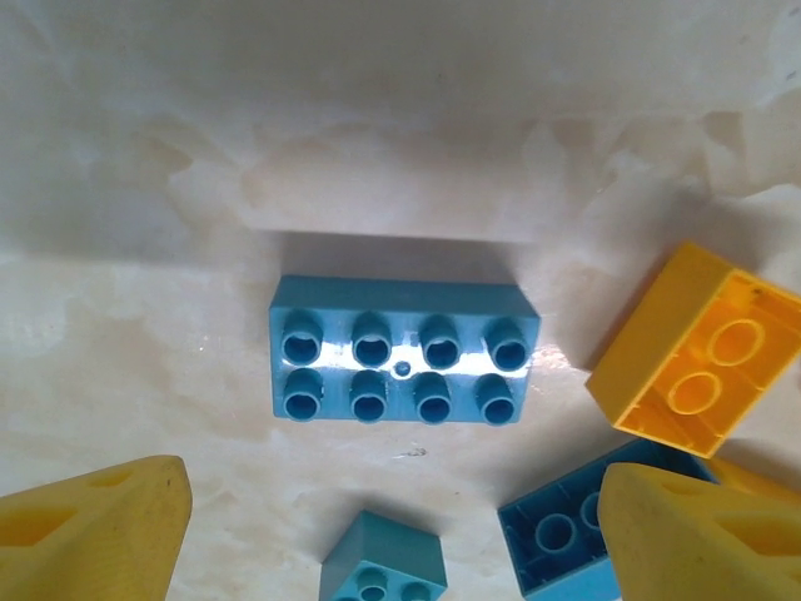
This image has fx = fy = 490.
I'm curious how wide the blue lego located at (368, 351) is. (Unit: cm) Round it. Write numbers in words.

four centimetres

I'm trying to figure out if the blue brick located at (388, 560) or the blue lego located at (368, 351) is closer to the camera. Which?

the blue lego

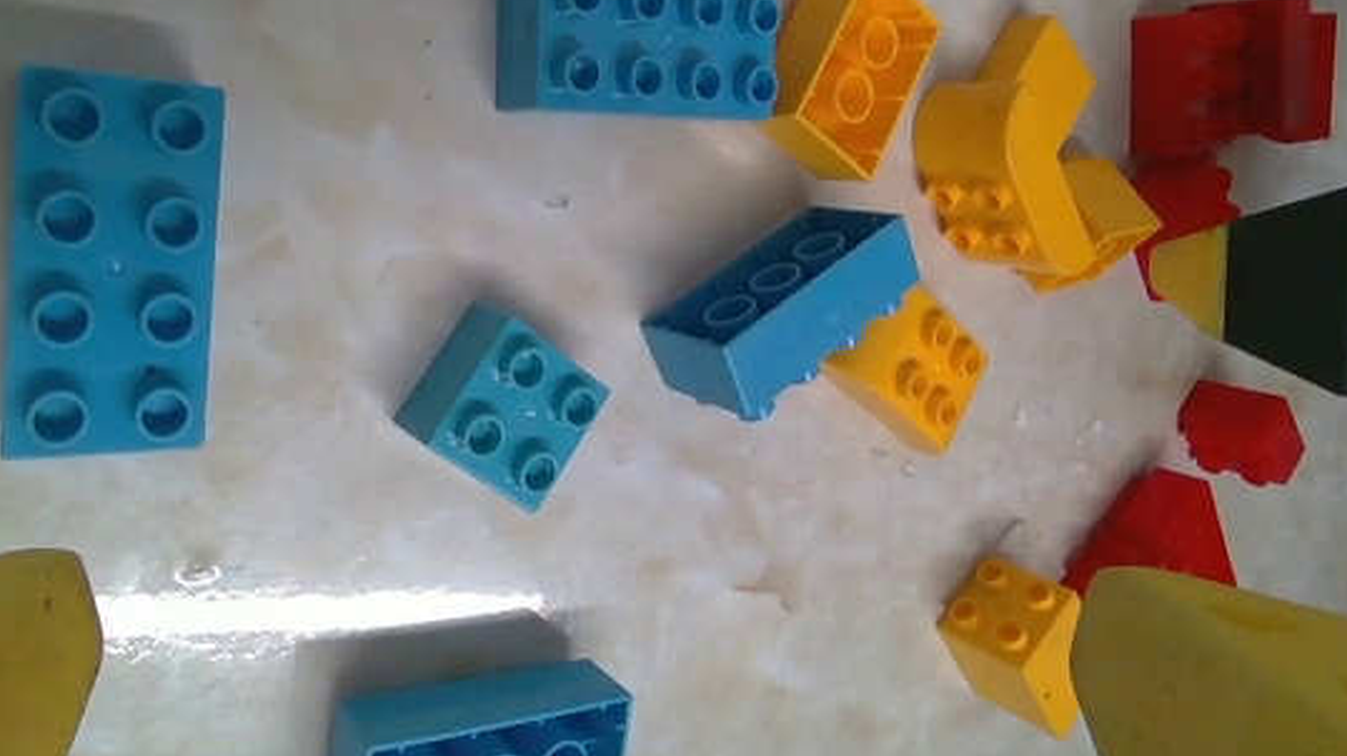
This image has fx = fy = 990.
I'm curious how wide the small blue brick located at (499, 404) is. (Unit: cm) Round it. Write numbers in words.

four centimetres

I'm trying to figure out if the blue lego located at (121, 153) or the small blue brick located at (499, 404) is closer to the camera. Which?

the blue lego

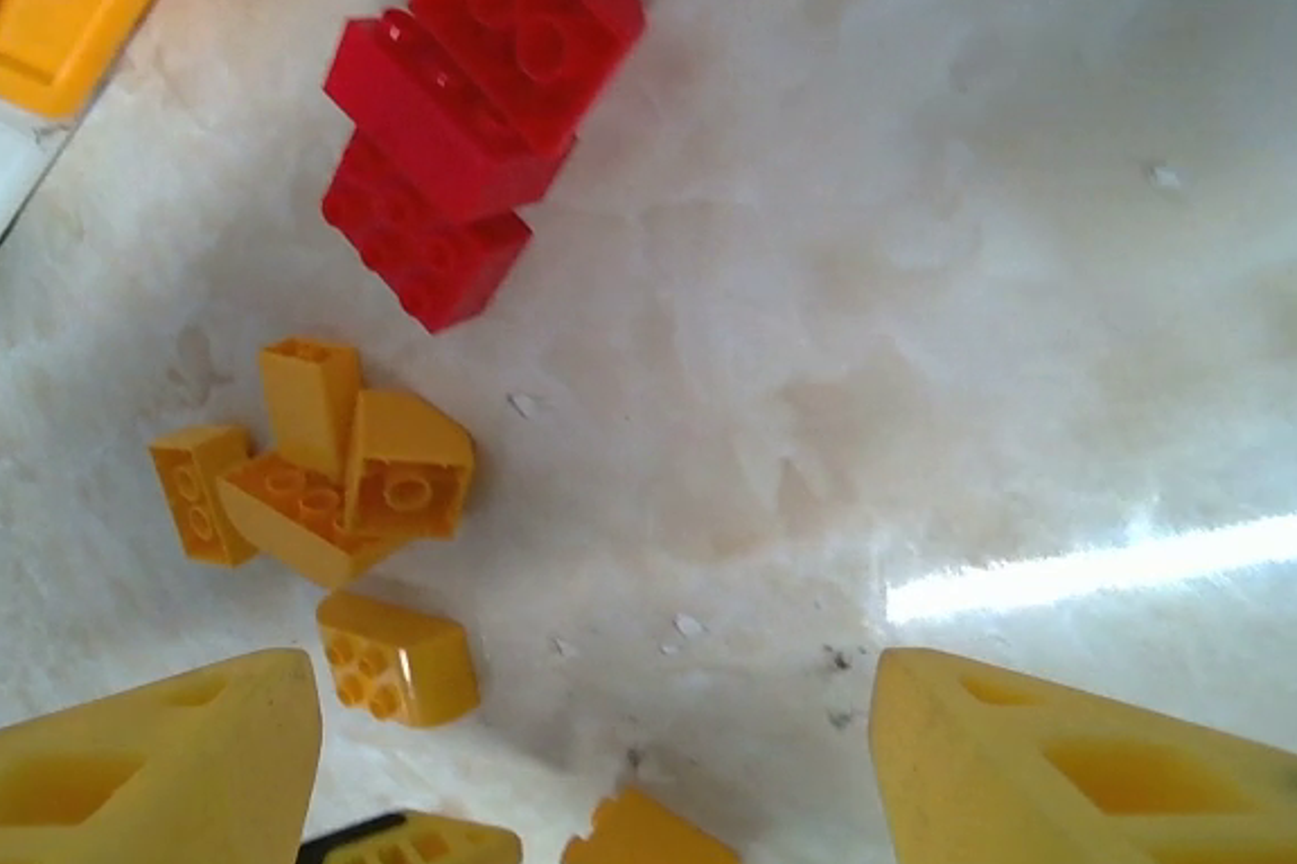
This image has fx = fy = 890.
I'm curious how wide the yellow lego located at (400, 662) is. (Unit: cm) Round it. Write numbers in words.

four centimetres

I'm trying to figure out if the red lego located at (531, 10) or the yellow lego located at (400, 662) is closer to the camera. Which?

the red lego

